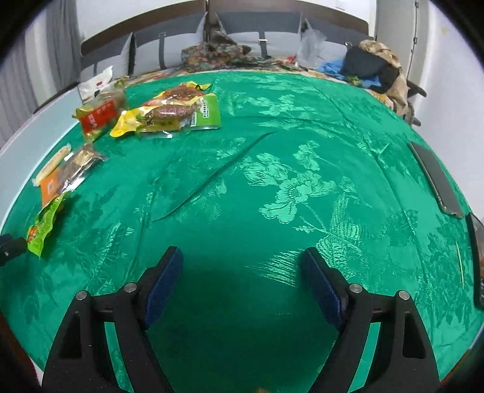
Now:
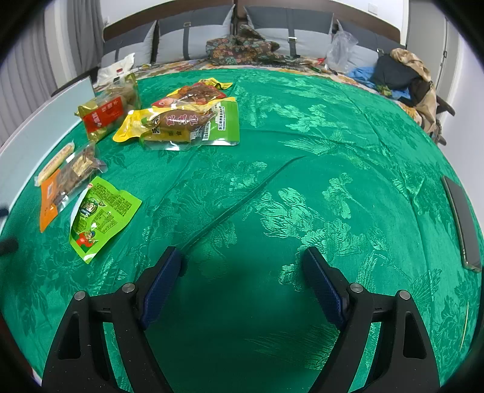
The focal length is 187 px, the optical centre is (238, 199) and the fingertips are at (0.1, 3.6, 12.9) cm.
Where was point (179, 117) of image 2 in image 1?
[169, 110]
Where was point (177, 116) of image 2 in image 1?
[168, 110]
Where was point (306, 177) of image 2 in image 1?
[279, 145]
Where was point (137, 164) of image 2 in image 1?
[135, 151]
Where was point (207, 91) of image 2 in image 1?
[189, 91]
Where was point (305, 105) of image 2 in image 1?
[275, 96]
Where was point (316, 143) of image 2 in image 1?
[286, 122]
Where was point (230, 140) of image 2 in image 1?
[214, 124]
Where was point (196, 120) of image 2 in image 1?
[184, 112]
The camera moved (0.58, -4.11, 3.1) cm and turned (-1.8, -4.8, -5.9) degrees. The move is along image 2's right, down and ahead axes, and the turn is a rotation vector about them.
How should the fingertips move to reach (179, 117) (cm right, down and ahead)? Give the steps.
Same point in image 1: (169, 110)
Lens distortion: too large to triangulate
Estimated depth: about 18.4 cm
Right of the camera: about -6.6 cm
Down from the camera: about -9.1 cm
From the fingertips = (right, down, depth) - fingertips = (-6.6, -9.1, 18.4) - (0.1, 3.6, 12.9) = (-6.7, -12.7, 5.5) cm
Between the fingers? no
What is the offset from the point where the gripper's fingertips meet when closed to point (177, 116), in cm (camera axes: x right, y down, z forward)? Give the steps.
Same point in image 1: (168, 110)
Lens distortion: too large to triangulate
Estimated depth: about 18.4 cm
Right of the camera: about -6.8 cm
Down from the camera: about -9.2 cm
From the fingertips = (right, down, depth) - fingertips = (-6.8, -9.2, 18.4) - (0.1, 3.6, 12.9) = (-6.9, -12.8, 5.5) cm
Between the fingers? no
